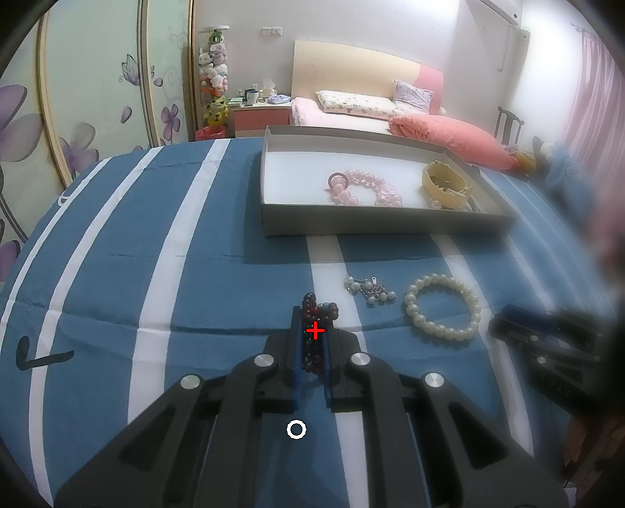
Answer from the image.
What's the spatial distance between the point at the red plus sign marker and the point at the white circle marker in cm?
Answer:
6.2
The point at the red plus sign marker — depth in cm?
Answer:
10.8
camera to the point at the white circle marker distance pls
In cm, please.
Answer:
10.7
